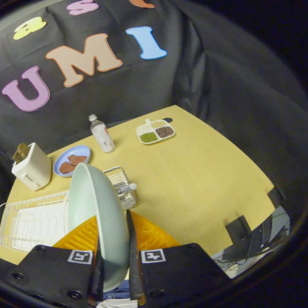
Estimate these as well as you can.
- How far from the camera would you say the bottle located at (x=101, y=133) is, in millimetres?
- 504 mm
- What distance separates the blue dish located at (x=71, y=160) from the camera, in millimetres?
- 562 mm
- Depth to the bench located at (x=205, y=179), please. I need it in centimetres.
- 39.9 cm
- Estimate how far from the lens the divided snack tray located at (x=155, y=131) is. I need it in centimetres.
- 60.3 cm
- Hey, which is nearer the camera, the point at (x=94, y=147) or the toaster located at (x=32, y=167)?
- The toaster located at (x=32, y=167)
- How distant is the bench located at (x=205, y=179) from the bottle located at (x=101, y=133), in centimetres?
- 41.1 cm
